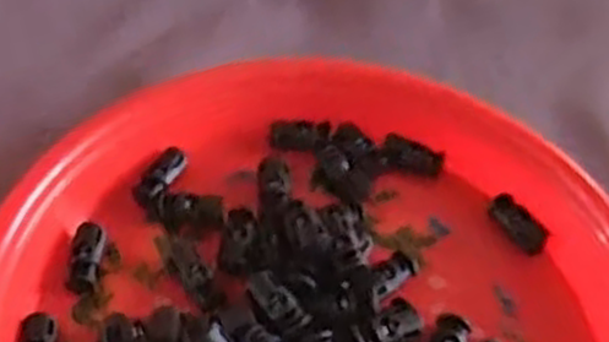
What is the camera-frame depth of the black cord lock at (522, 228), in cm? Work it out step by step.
Edge pixels: (492, 198), (544, 249)
Actual size across the view ≈ 3.0 cm
Size in pixels = √((544 - 492)² + (249 - 198)²) = 73 px
Focal length ≈ 980 px
Depth = focal length · actual size / size in pixels = 980 · 3.0 / 73 = 40.3 cm
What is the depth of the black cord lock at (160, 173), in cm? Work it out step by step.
Edge pixels: (182, 149), (136, 202)
Actual size across the view ≈ 3.0 cm
Size in pixels = √((182 - 136)² + (202 - 149)²) = 70 px
Depth = focal length · actual size / size in pixels = 980 · 3.0 / 70 = 42.0 cm
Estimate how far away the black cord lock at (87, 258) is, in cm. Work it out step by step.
Edge pixels: (94, 221), (79, 295)
Actual size across the view ≈ 3.0 cm
Size in pixels = √((94 - 79)² + (295 - 221)²) = 76 px
Depth = focal length · actual size / size in pixels = 980 · 3.0 / 76 = 38.7 cm
